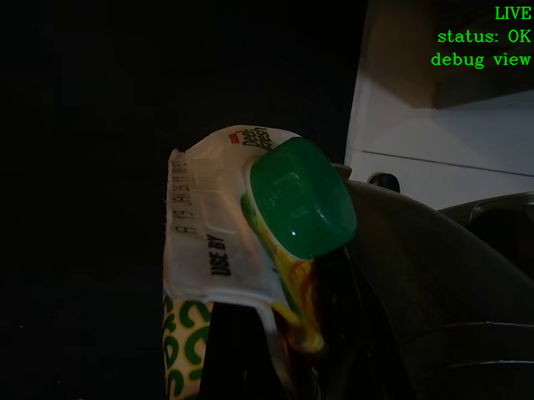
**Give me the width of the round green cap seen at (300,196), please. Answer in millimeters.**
around 20mm

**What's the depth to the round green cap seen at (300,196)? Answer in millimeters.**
around 69mm

